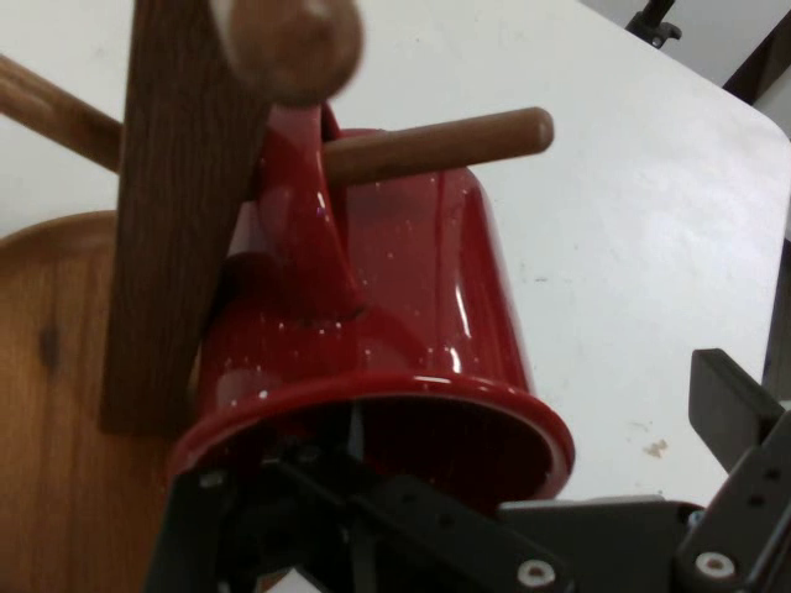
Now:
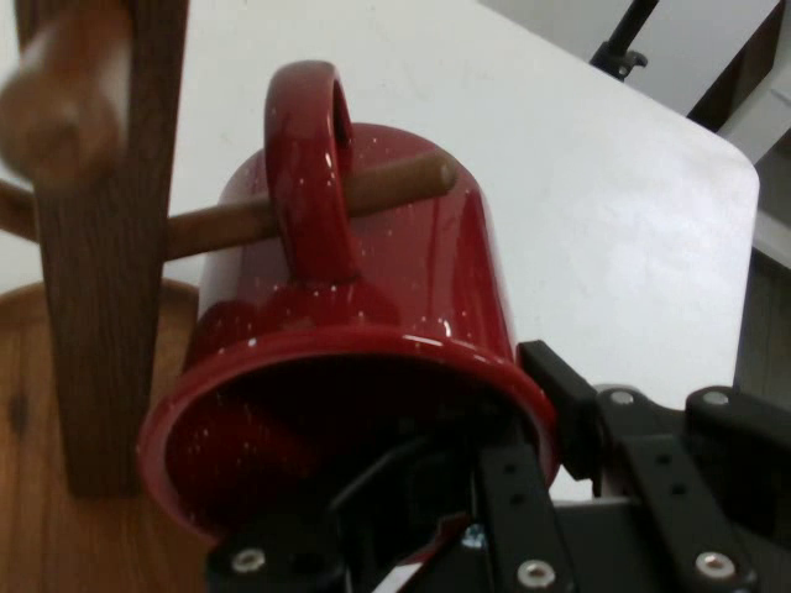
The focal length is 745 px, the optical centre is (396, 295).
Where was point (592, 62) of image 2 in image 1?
[628, 28]
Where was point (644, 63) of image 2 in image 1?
[678, 36]
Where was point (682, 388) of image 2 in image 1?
hidden
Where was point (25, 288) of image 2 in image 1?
[57, 222]
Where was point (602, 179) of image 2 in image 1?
[638, 146]
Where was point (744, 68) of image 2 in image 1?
[772, 52]
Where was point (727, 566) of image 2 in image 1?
on the gripper
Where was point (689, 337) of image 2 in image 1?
[721, 308]
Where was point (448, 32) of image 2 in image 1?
out of view
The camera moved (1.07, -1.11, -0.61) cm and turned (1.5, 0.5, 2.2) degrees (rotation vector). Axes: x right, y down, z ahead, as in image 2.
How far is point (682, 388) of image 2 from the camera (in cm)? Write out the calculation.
Match in image 1: hidden, so can't triangulate
Depth ≈ 36.8 cm
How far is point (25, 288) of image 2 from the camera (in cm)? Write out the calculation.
Match in image 1: (57, 222)
Lens distortion: small
Without the rotation = (57, 222) rotated by (-1.5, -0.5, -2.2) degrees = (48, 255)
Disparity in y = 255 - 288 = -33 px
Pixels from centre = 255 - 295 = -40 px
Depth = (focal length * move down - pixels from centre * move ahead) / disparity = (745 * (-1.11) - (-40) * (-0.61)) / (-33) = (-826.95 - 24.4) / (-33) = -851.35 / (-33) = 25.8 cm
